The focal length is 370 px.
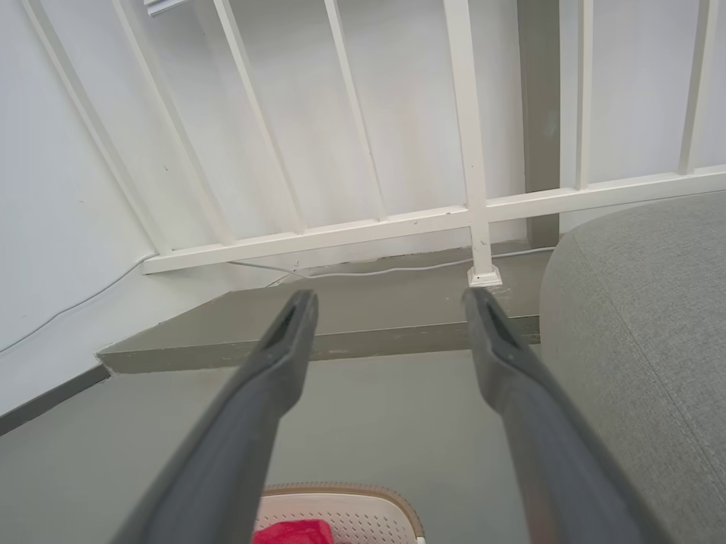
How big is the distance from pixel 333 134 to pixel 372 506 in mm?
847

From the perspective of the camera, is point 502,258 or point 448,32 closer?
point 448,32

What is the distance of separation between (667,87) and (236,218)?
1.100 meters

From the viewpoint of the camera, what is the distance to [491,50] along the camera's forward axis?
0.830 meters

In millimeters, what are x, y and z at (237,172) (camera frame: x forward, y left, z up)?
(1044, 352, 278)

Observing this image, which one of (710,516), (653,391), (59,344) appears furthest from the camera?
(59,344)

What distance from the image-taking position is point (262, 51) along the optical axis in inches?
35.53

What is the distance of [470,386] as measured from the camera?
674mm

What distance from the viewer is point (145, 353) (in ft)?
3.128

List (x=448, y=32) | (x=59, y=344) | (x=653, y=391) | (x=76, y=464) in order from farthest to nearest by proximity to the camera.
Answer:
(x=59, y=344)
(x=76, y=464)
(x=448, y=32)
(x=653, y=391)

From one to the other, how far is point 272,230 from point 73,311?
54.0cm

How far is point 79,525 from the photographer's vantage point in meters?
0.633

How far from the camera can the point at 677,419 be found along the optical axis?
22.8 centimetres

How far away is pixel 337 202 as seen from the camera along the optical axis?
42.11 inches

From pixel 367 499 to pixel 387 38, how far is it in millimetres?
911

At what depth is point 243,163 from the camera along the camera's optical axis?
1.046m

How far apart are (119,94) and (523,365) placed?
1048 mm

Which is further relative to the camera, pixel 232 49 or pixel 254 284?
pixel 254 284

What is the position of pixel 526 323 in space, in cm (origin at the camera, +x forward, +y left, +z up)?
(69.8, -31.5, -9.8)

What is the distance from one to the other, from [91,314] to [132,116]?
0.505 m

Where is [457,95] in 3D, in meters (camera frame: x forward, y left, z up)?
(0.654, -0.171, 0.317)

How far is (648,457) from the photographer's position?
0.774ft
